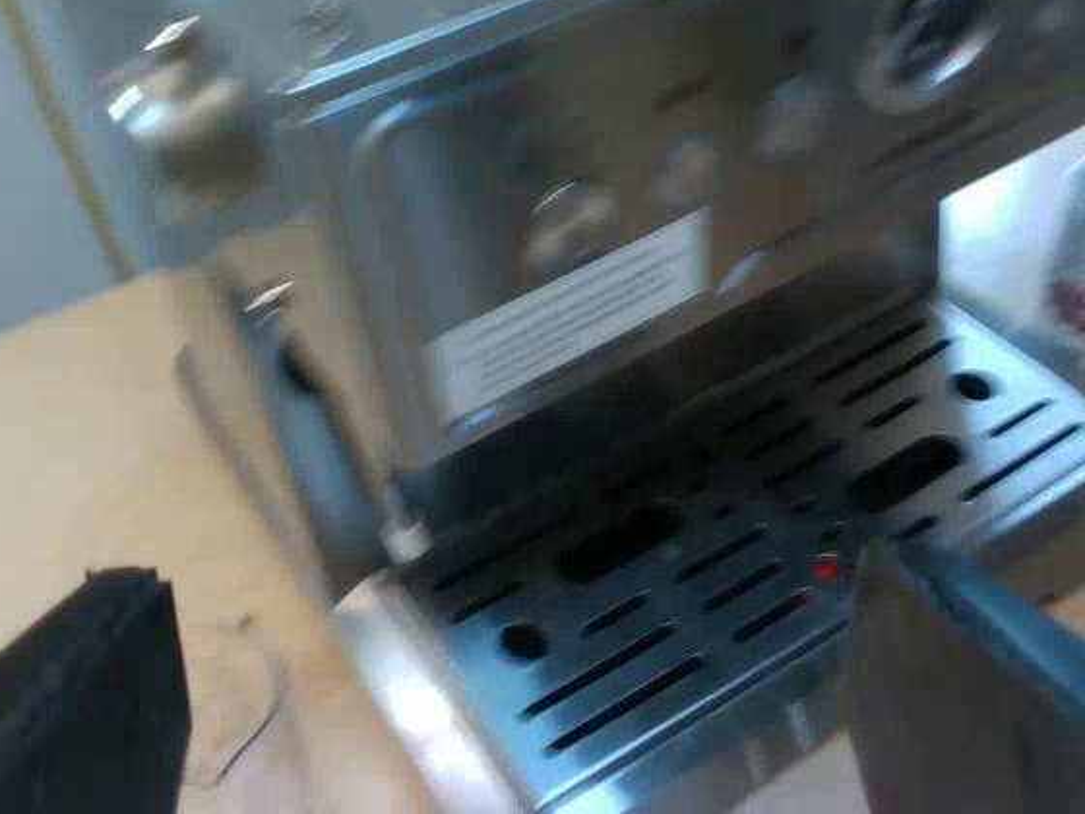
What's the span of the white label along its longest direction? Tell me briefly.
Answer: Estimated 7.3 cm.
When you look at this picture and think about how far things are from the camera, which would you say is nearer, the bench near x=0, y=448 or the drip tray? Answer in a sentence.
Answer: That's the drip tray.
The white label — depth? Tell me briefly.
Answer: About 25.9 cm from the camera.
